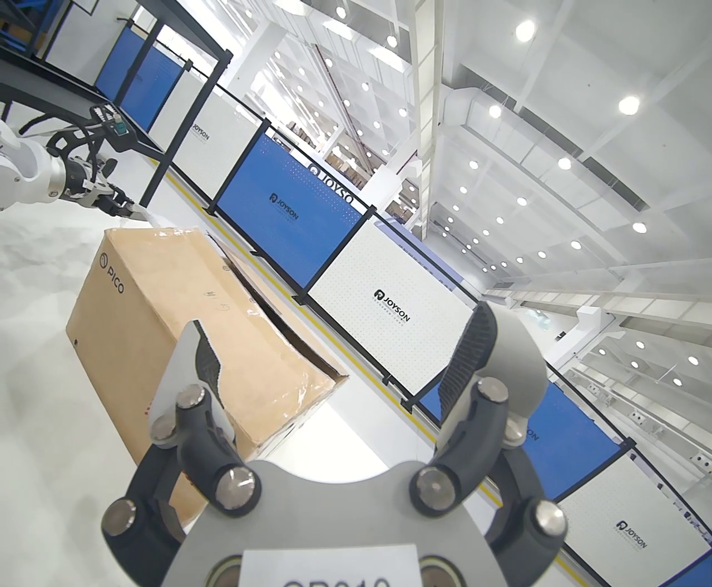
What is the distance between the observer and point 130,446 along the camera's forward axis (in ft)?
0.972

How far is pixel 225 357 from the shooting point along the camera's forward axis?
0.271 m

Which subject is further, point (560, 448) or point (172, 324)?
point (560, 448)

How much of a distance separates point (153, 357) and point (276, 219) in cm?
268.4

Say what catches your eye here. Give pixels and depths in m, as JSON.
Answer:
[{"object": "box", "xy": [167, 310], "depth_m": 0.274}]

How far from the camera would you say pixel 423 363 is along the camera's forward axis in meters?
2.425

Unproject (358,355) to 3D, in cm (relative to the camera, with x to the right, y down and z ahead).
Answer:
(9.4, 56.2, 253.0)

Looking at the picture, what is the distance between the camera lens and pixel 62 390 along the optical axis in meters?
0.296

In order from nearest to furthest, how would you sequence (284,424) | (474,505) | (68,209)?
(284,424)
(68,209)
(474,505)

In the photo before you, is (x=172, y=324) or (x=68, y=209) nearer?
(x=172, y=324)

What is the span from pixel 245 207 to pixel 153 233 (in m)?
2.791

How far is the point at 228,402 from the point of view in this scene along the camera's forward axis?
0.241 meters

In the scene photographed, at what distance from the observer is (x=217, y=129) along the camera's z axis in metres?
2.770

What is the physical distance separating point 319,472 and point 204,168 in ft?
10.911

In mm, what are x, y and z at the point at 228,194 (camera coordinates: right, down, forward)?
(-1306, -1104, 2889)

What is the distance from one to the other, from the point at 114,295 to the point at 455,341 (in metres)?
2.393

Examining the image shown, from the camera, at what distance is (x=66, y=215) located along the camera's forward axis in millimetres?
508

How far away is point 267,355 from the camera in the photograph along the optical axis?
30.3 centimetres
